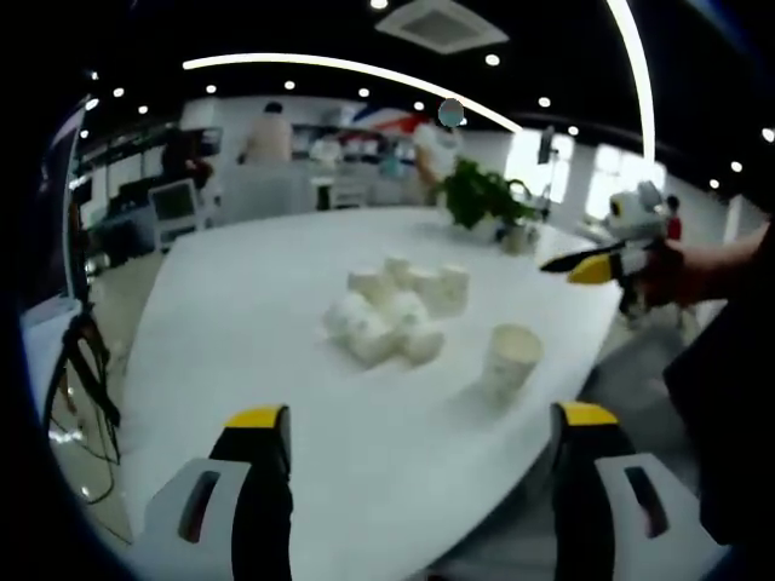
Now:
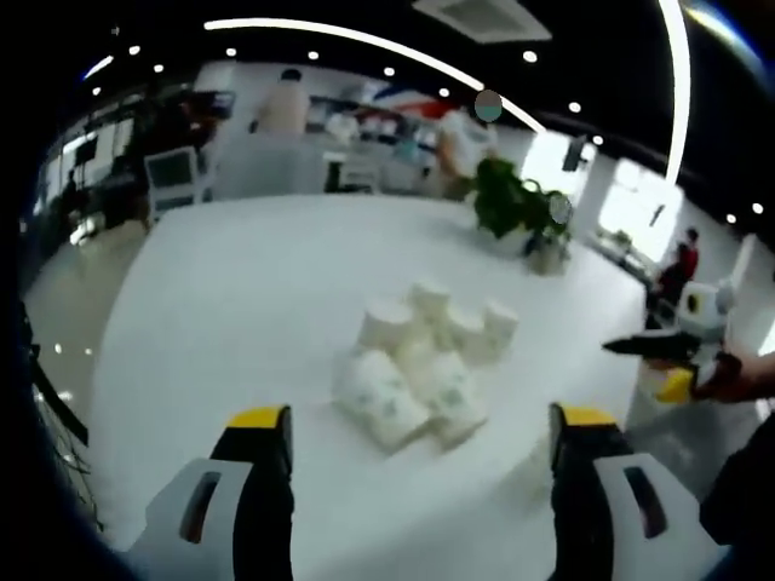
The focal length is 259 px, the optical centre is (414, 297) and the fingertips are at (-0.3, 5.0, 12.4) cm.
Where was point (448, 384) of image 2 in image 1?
[410, 311]
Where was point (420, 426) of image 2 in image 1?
[387, 338]
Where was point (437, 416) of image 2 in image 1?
[401, 334]
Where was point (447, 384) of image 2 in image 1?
[409, 311]
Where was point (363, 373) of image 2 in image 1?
[344, 306]
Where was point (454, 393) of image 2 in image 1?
[415, 317]
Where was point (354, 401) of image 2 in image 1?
[338, 328]
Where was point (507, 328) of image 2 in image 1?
[462, 281]
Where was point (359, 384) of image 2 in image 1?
[340, 313]
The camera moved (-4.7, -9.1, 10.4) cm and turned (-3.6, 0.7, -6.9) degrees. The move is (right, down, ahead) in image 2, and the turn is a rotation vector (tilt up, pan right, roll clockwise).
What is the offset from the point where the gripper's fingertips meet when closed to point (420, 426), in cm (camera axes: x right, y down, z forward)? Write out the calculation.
Same point in image 1: (387, 338)
Lens distortion: too large to triangulate
Estimated depth ~ 21.5 cm
Right of the camera ~ 0.6 cm
Down from the camera ~ 11.8 cm
From the fingertips = (right, down, depth) - fingertips = (0.6, 11.8, 21.5) - (-0.3, 5.0, 12.4) = (0.9, 6.8, 9.1) cm
Between the fingers? no
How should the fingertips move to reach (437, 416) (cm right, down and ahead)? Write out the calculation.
Same point in image 1: (401, 334)
Lens distortion: too large to triangulate
Estimated depth ~ 23.3 cm
Right of the camera ~ 2.3 cm
Down from the camera ~ 11.7 cm
From the fingertips = (right, down, depth) - fingertips = (2.3, 11.7, 23.3) - (-0.3, 5.0, 12.4) = (2.6, 6.7, 10.9) cm
Between the fingers? no
